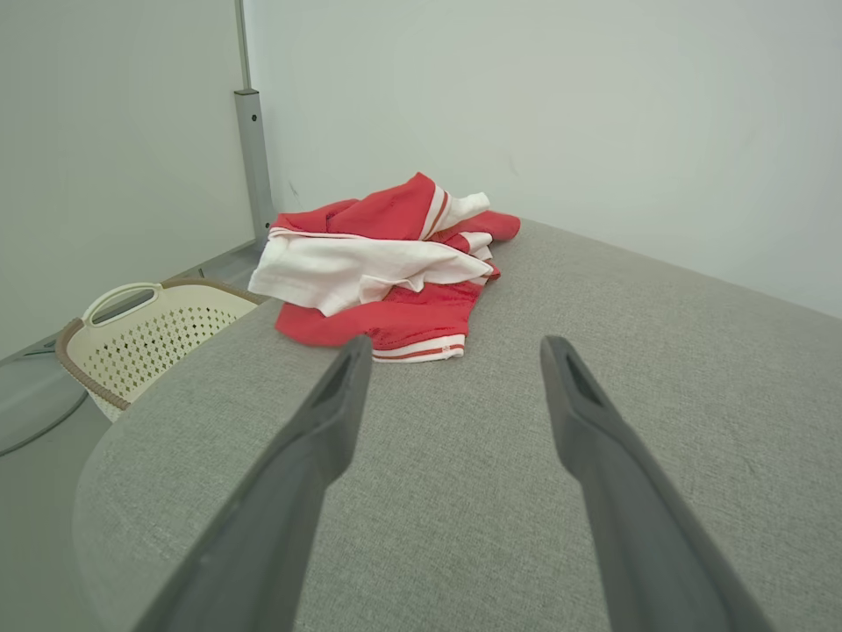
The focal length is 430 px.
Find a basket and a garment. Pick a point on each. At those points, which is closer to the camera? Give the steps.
Basket: at (116, 352), depth ≈ 63.1 cm
Garment: at (377, 266), depth ≈ 29.4 cm
Comparison: 29.4 < 63.1
Closer to the camera: garment
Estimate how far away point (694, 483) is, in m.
0.240
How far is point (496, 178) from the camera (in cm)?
70.1
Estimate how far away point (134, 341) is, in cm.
66.0
